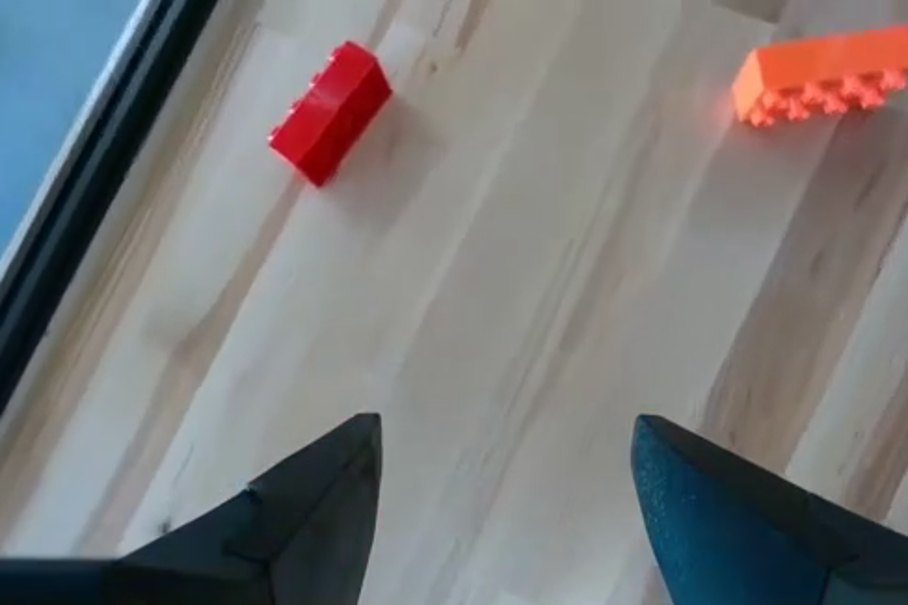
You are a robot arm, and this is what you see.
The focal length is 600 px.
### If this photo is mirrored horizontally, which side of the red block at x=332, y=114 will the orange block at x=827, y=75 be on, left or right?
Left

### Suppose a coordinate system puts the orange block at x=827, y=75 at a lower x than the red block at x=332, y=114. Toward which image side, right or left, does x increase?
Left

